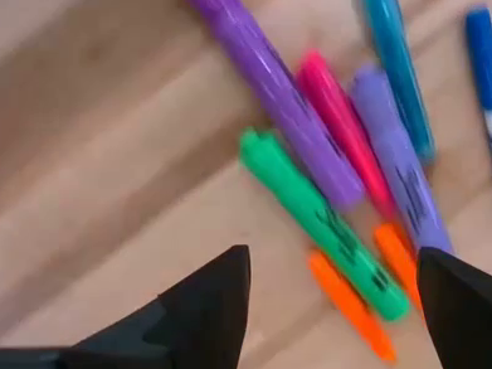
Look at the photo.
Question: Tell me how wide the green marker at (x=263, y=155) is. Give it in centimetres.
Answer: 1.5

Question: Report the depth value at the orange marker at (x=335, y=286). Give it in centimetres.
Answer: 20.8

Question: The purple marker at (x=298, y=117) to the orange marker at (x=335, y=286), how far in centimetres?
Answer: 8.9

